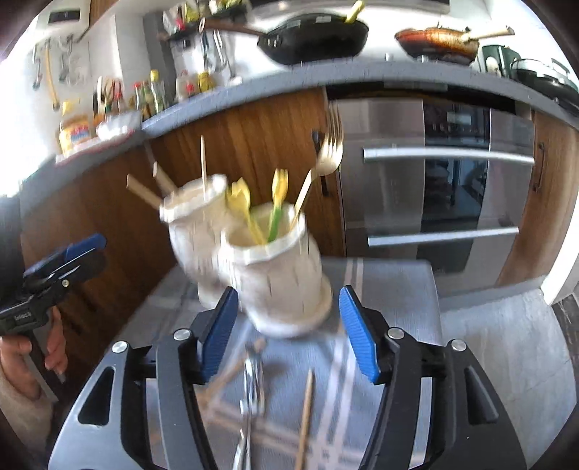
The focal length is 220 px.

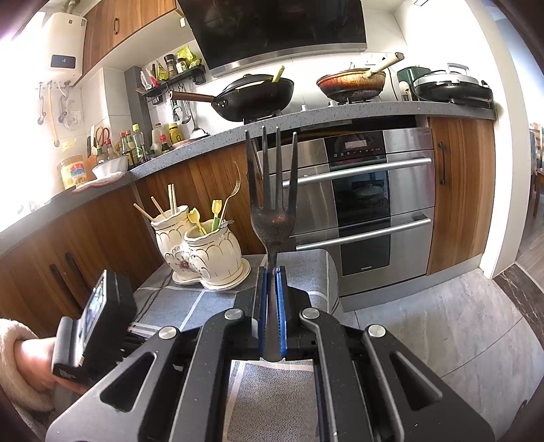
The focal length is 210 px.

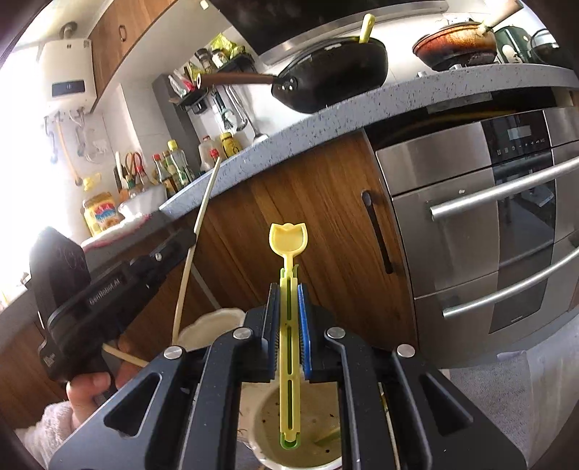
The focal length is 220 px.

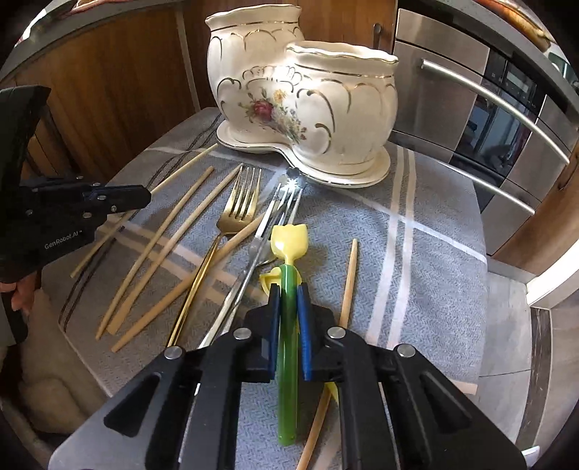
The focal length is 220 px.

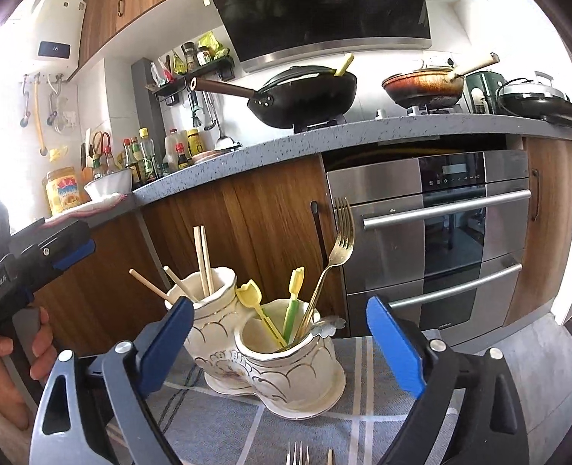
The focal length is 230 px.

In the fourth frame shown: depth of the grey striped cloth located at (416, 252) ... 0.15 metres
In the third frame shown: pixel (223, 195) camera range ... 0.41 metres
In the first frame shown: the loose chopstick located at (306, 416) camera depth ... 0.15 metres
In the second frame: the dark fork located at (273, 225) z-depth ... 0.12 metres
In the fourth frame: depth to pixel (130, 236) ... 0.17 metres
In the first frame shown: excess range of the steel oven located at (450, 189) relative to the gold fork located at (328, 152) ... 0.24 metres
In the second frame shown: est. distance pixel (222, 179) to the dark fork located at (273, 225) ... 0.54 metres
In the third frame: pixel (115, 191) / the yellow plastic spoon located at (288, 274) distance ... 0.98 metres
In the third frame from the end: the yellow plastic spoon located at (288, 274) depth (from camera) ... 0.13 metres
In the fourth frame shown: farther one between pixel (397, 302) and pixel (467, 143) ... pixel (467, 143)
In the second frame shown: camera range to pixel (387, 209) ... 0.61 metres
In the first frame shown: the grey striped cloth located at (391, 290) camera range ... 0.25 metres
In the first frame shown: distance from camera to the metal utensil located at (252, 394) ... 0.18 metres
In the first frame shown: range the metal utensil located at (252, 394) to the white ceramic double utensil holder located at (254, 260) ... 0.14 metres
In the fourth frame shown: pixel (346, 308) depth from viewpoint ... 0.13 metres
